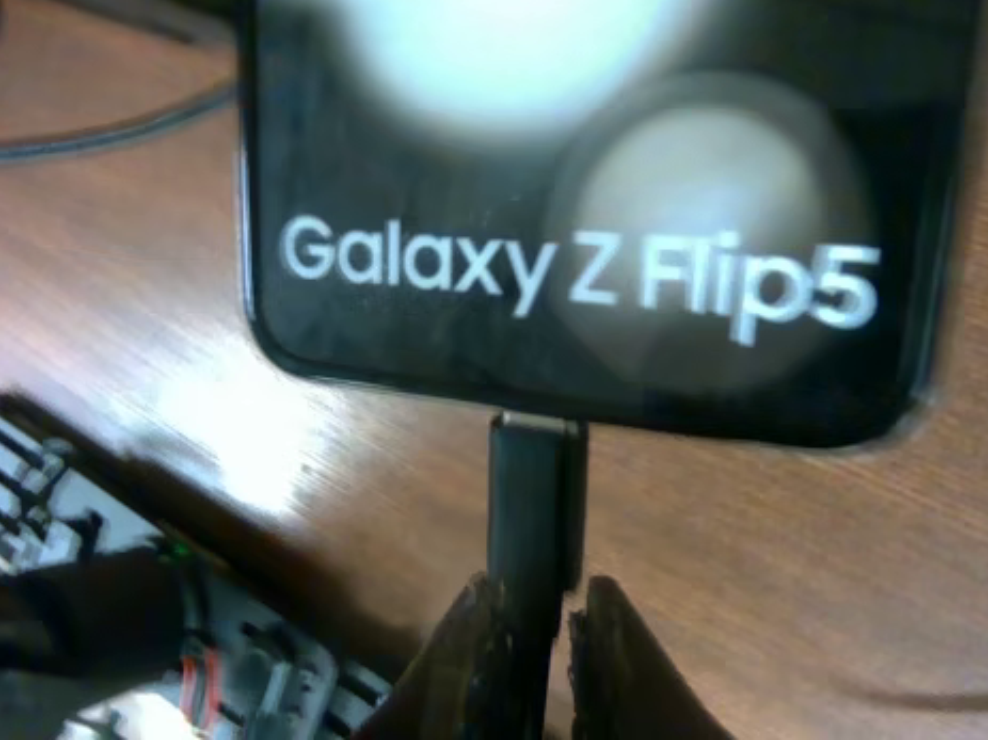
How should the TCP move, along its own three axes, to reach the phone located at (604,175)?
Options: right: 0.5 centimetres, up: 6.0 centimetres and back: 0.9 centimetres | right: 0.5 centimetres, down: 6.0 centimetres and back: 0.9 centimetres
right: 0.5 centimetres, up: 6.0 centimetres and back: 0.9 centimetres
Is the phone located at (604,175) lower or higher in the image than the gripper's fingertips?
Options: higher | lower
higher
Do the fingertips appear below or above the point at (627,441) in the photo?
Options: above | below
below
